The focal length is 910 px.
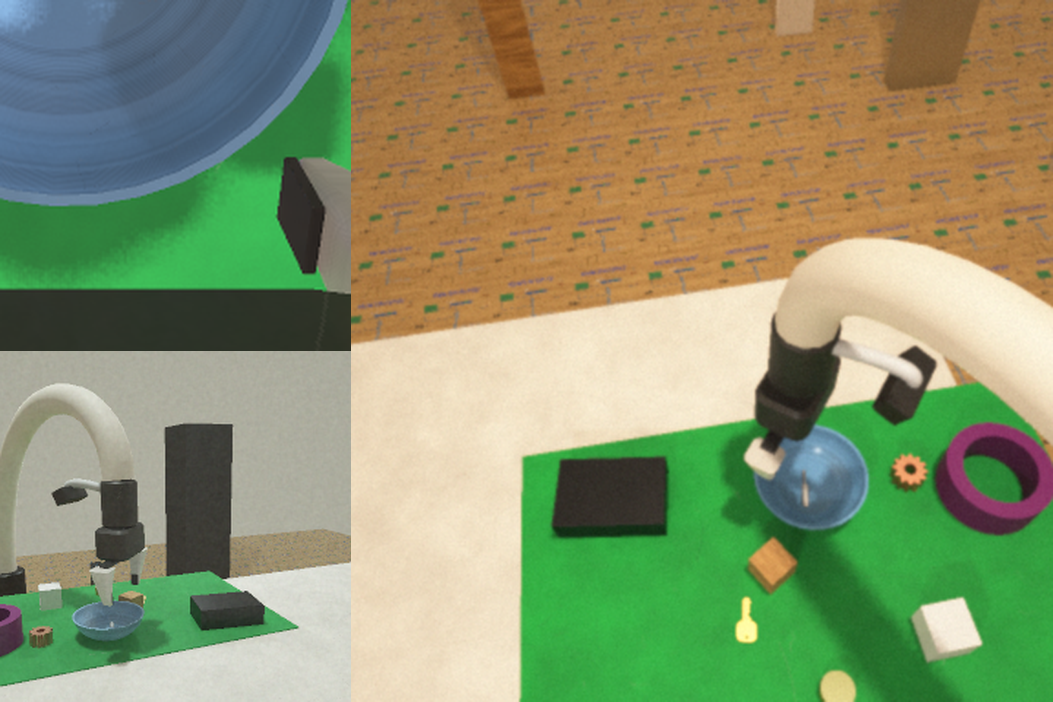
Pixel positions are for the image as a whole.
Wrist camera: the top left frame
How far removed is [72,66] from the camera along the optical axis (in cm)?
23.3

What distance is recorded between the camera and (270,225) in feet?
0.895

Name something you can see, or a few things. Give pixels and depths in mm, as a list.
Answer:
- bowl [103, 25]: 232 mm

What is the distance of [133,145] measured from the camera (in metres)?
0.226

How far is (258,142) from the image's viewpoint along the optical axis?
25.9 centimetres

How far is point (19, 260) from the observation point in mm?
266
